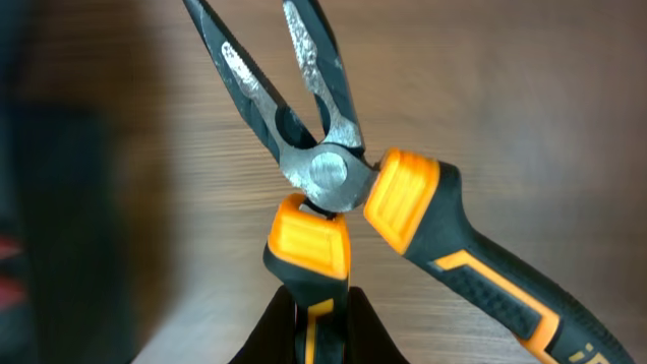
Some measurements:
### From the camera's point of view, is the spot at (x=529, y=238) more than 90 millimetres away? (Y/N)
Y

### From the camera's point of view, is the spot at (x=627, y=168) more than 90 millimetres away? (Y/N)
Y

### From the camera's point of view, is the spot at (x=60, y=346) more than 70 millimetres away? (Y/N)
Y

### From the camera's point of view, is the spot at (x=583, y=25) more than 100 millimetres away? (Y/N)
Y

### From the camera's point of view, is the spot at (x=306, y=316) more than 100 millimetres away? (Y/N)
N

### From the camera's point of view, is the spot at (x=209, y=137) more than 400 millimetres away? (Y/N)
N

